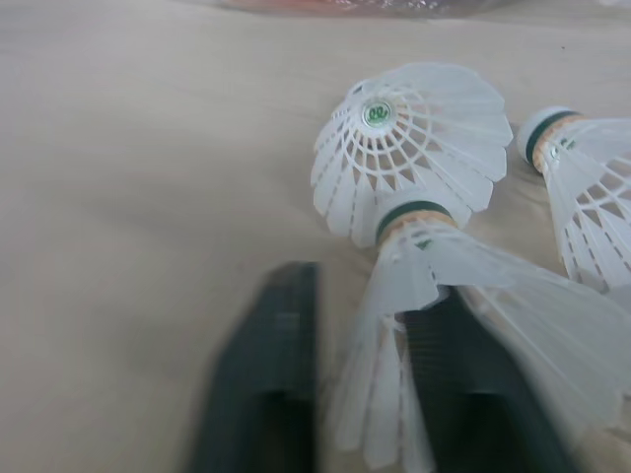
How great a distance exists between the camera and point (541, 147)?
15.3 cm

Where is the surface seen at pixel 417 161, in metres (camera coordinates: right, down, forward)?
(0.039, -0.030, 0.151)

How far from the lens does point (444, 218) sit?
12.6 centimetres

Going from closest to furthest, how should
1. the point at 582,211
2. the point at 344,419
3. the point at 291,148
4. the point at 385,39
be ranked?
the point at 344,419 < the point at 582,211 < the point at 291,148 < the point at 385,39

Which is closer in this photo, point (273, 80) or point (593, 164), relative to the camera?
point (593, 164)

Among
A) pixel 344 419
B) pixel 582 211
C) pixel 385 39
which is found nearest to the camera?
pixel 344 419

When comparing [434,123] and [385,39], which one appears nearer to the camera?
[434,123]

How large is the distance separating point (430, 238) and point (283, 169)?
7.7cm

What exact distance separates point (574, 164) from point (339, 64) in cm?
13.3

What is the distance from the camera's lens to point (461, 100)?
0.491 feet

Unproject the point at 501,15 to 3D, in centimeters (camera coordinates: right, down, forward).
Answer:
(12.4, -14.9, 25.9)

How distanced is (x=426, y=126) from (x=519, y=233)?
5.4 cm

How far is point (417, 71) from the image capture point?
15.4cm

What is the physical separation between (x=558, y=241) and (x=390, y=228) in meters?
0.061

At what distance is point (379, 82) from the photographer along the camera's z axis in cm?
15.6

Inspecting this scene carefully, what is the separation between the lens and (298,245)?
5.40 inches

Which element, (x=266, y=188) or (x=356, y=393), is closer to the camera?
(x=356, y=393)

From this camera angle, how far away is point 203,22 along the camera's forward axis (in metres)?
0.253

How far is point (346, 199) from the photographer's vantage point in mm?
142

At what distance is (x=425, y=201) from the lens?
0.137 metres

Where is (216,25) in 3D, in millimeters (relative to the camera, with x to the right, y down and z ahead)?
(-66, -138, 251)

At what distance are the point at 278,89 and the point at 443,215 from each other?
11.7 centimetres

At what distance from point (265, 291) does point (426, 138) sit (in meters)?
0.105
